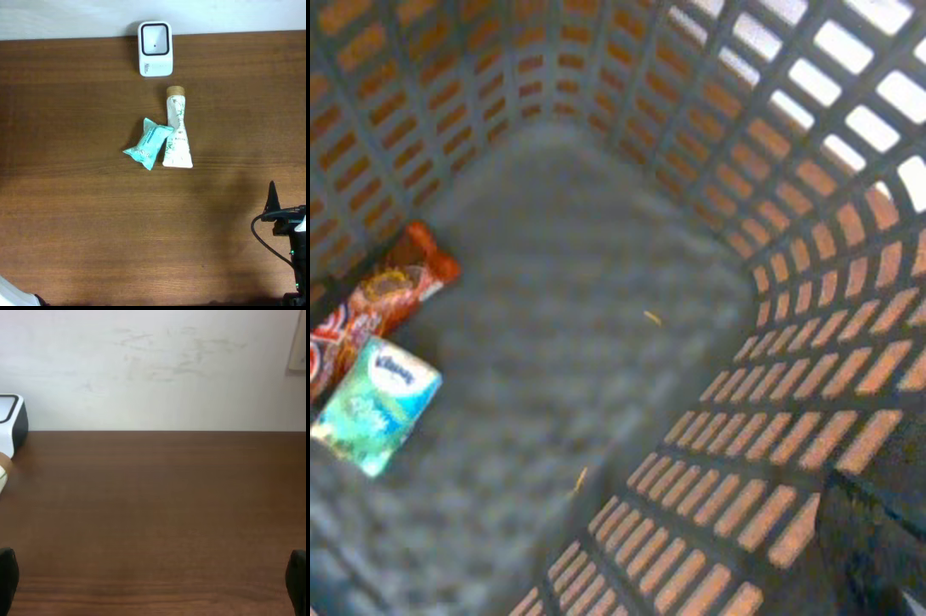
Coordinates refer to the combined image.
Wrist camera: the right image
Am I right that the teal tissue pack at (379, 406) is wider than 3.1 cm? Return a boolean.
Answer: true
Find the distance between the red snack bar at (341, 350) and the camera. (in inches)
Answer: Roughly 14.5 in.
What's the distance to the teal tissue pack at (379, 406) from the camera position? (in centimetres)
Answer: The camera is 34.7 cm from the teal tissue pack at (379, 406).
